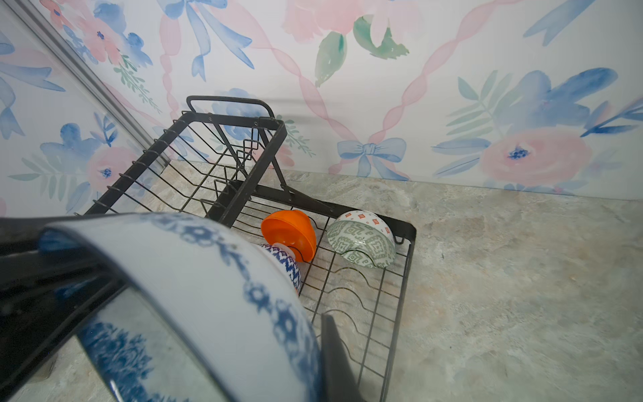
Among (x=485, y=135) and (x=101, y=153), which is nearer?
(x=485, y=135)

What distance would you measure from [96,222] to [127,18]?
1.882 ft

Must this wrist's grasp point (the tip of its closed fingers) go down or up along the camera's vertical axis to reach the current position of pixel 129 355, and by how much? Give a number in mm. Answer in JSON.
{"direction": "down", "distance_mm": 21}

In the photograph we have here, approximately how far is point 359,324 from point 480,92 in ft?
1.282

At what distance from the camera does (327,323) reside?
0.297 ft

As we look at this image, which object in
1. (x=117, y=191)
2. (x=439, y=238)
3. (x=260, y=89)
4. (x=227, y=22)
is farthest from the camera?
(x=260, y=89)

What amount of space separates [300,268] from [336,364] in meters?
0.384

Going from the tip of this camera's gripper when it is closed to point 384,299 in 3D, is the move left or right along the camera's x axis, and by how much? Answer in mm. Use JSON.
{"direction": "right", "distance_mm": 138}

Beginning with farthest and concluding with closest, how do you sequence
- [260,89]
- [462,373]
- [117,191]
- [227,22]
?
1. [260,89]
2. [227,22]
3. [462,373]
4. [117,191]

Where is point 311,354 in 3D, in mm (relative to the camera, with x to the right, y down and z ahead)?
(2, 43, 67)

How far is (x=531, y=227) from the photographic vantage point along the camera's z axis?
0.399 m

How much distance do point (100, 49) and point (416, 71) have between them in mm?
676

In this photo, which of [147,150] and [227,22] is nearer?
[147,150]

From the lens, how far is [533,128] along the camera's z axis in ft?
1.163

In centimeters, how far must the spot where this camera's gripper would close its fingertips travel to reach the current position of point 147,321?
8.3

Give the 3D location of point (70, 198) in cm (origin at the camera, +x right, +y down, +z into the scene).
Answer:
(-60.7, -0.7, 58.3)

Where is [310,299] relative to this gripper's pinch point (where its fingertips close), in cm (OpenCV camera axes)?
(1.2, 11.7, 31.4)

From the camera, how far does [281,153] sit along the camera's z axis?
584 millimetres

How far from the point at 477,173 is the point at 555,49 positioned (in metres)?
0.210

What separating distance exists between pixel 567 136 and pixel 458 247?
0.223 metres

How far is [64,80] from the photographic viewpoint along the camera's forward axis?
1.793 ft

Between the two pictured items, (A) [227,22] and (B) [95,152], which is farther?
(B) [95,152]

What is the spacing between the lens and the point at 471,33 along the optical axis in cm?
29.3

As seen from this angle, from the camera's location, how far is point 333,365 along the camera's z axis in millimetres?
67

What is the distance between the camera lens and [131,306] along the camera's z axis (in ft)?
0.367

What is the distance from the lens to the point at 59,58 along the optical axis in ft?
1.730

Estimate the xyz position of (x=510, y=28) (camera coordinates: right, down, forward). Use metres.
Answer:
(0.256, -0.200, 0.279)
